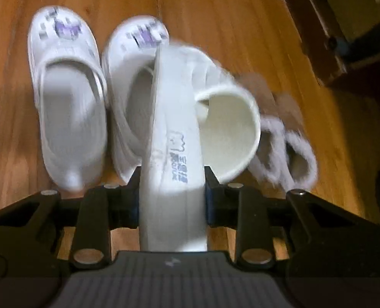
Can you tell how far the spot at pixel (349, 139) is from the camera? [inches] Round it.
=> About 27 inches.
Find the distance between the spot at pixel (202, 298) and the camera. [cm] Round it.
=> Estimated at 5 centimeters.
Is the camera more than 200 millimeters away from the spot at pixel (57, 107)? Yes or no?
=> yes
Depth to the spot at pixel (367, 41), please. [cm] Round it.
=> Roughly 60 centimeters.
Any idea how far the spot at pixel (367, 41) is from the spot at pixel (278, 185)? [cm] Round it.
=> Best guess: 50 centimeters.
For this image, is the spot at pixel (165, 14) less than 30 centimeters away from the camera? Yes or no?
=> no
